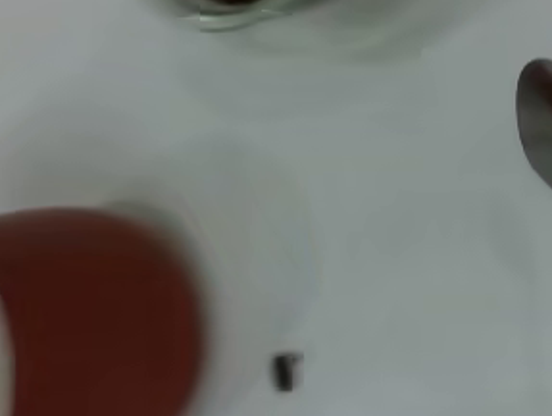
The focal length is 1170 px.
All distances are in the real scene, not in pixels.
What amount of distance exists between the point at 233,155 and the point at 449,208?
0.281 feet

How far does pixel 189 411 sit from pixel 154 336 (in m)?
0.042

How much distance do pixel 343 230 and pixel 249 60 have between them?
0.069 metres

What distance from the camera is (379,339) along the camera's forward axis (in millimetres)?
369

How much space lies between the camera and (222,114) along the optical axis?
0.408m

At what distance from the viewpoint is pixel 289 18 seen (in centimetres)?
39.0

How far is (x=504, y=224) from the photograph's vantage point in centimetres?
34.4

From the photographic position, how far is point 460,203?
1.157ft

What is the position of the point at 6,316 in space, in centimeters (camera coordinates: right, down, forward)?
(-7.8, 3.2, 34.3)

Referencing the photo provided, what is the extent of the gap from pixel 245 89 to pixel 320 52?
0.033 m

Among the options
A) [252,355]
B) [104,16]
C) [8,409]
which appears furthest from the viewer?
[104,16]

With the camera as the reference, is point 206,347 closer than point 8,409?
No

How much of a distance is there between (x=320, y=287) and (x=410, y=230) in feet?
0.129

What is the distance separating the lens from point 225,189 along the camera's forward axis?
0.407 meters

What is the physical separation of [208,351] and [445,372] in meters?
0.094

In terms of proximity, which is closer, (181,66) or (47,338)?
(47,338)

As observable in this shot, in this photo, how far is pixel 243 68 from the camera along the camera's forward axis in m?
0.402

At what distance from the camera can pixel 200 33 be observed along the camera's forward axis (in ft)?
1.356

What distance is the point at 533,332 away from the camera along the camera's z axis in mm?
338

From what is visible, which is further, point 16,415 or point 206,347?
point 206,347

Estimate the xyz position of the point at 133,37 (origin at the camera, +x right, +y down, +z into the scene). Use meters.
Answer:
(-0.052, -0.062, 0.432)

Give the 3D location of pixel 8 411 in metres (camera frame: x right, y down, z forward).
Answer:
(-0.078, 0.060, 0.344)

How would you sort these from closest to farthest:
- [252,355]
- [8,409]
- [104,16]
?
[8,409] → [252,355] → [104,16]
